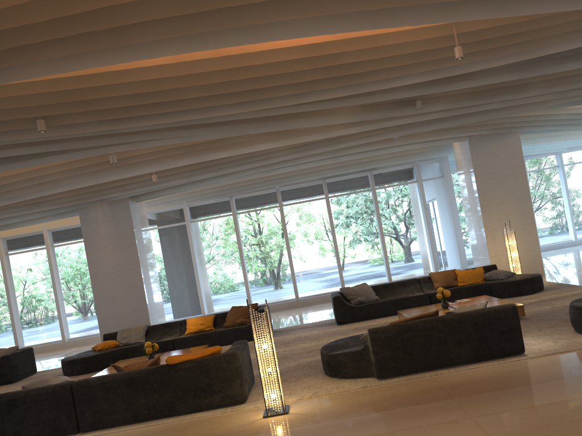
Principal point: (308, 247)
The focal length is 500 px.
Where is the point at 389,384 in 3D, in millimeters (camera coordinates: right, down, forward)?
(873, 1476, 5423)

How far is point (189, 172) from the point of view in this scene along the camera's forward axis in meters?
10.7

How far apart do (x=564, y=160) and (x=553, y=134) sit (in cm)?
429

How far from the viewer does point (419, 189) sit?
14.7 meters

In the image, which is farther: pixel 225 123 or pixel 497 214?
pixel 497 214

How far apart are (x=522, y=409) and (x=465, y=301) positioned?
4.72 meters

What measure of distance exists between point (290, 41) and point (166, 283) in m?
10.5

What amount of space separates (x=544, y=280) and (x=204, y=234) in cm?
913

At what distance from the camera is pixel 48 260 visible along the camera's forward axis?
1465 centimetres

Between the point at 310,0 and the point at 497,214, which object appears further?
the point at 497,214

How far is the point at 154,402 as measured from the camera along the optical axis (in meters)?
5.56

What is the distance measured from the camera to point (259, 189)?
46.8 feet

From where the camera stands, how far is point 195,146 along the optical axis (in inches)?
351

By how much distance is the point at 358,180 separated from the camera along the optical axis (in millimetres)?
14862

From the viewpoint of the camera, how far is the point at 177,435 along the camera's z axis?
496 centimetres

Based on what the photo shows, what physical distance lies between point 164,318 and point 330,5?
10.6 m

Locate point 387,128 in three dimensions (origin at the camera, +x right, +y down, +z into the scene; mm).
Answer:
(1542, -2319, 9856)

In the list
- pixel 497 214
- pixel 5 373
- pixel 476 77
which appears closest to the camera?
pixel 476 77

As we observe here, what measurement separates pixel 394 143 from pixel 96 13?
25.6ft

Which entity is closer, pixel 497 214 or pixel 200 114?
pixel 200 114

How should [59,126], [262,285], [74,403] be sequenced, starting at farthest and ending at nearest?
1. [262,285]
2. [59,126]
3. [74,403]

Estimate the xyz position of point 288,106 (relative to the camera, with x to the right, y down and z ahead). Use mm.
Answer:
(-277, -1951, 6985)

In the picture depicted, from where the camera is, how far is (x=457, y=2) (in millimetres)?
4893
